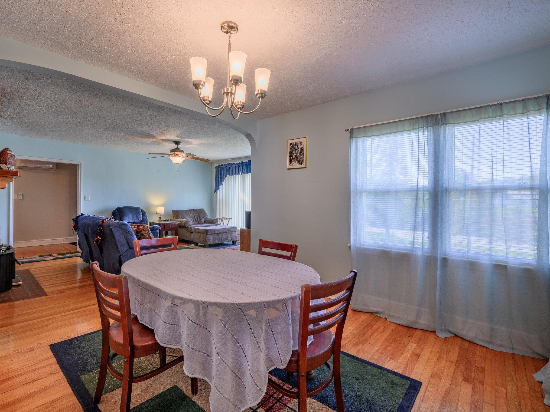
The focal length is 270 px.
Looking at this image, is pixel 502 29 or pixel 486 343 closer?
pixel 502 29

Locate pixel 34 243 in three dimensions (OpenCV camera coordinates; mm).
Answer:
(-5866, 923, 6167)

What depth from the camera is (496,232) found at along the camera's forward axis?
238 cm

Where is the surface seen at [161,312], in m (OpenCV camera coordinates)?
(-0.57, 0.53, 1.31)

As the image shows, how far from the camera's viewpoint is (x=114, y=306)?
3.99 ft

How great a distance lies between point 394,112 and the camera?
2892mm

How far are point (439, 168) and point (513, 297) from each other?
1185mm

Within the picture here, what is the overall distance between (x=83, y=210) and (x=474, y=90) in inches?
288

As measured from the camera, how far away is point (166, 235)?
7.49 meters

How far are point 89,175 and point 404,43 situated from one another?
269 inches

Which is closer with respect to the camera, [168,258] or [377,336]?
[168,258]

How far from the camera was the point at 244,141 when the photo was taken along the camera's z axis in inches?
228

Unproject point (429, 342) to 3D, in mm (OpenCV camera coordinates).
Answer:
(1301, 1169, 2399)

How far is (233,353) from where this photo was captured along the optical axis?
1.12m

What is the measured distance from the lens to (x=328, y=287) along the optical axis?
3.78 feet

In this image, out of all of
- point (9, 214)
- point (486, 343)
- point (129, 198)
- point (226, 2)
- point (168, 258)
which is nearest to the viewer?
point (226, 2)

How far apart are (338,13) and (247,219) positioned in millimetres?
4174

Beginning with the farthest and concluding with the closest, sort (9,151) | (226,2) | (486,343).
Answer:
(9,151) > (486,343) > (226,2)

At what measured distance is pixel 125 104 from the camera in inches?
134

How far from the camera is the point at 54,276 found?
12.3ft

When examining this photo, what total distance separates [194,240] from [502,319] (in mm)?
5924

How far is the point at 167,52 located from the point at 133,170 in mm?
5697

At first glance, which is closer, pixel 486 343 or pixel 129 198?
pixel 486 343
